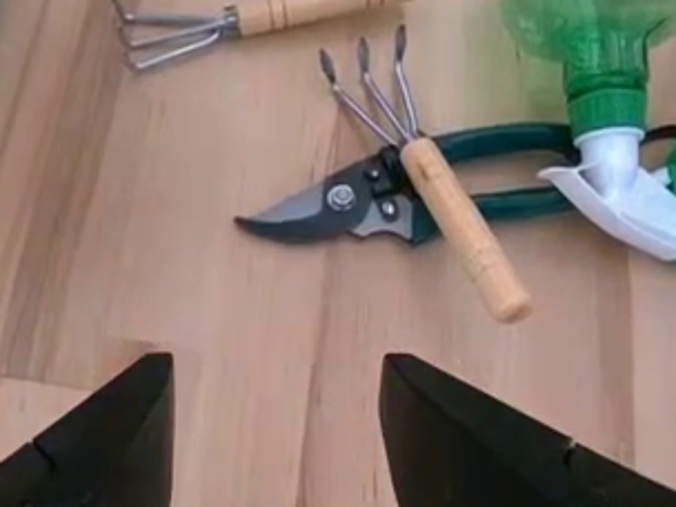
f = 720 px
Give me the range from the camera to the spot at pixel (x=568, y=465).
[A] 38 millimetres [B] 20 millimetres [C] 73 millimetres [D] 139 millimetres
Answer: C
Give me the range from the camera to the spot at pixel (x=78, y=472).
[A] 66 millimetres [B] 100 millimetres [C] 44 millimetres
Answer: A
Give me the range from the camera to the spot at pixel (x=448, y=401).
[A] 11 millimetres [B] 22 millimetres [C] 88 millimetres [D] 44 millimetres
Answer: C
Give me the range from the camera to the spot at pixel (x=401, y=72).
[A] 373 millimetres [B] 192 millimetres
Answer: A
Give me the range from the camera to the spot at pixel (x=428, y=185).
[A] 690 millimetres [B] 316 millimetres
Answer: B
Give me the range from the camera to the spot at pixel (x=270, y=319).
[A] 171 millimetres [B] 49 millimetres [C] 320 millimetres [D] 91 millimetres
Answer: C
